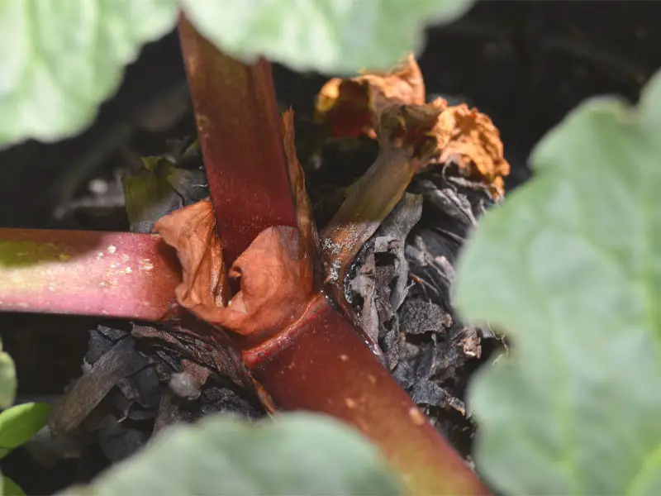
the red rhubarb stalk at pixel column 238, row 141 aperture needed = 21 mm.
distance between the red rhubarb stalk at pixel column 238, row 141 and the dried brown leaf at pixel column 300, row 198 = 32 mm.
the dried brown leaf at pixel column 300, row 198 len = 49 mm.
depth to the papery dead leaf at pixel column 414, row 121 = 343 mm.
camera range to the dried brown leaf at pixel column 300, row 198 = 315 mm.
